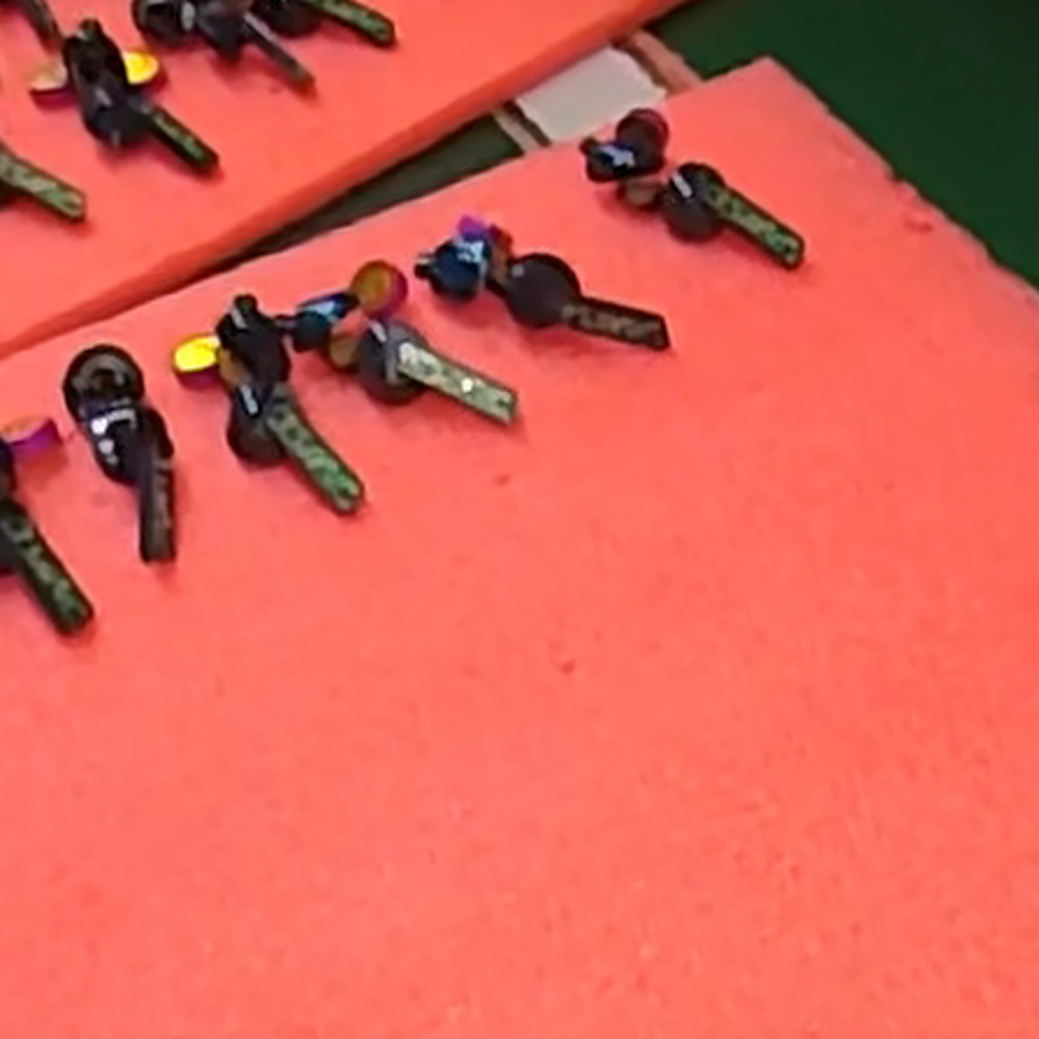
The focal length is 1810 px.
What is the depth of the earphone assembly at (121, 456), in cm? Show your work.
Endpoints: (80, 351), (174, 556)
Real span ≈ 4.3 cm
Span in pixels = √((174 − 80)² + (556 − 351)²) = 226 px
Distance from the camera = focal length × real span ÷ span in pixels = 1810 × 4.3 ÷ 226 = 34.4 cm
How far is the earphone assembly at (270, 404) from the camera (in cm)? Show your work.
Endpoints: (235, 295), (351, 515)
Real span ≈ 4.9 cm
Span in pixels = √((351 − 235)² + (515 − 295)²) = 249 px
Distance from the camera = focal length × real span ÷ span in pixels = 1810 × 4.9 ÷ 249 = 35.6 cm
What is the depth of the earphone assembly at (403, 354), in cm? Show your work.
Endpoints: (361, 266), (511, 426)
Real span ≈ 4.4 cm
Span in pixels = √((511 − 361)² + (426 − 266)²) = 219 px
Distance from the camera = focal length × real span ÷ span in pixels = 1810 × 4.4 ÷ 219 = 36.4 cm
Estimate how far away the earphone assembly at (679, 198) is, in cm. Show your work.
Endpoints: (590, 136), (793, 269)
Real span ≈ 5.3 cm
Span in pixels = √((793 − 590)² + (269 − 136)²) = 243 px
Distance from the camera = focal length × real span ÷ span in pixels = 1810 × 5.3 ÷ 243 = 39.5 cm
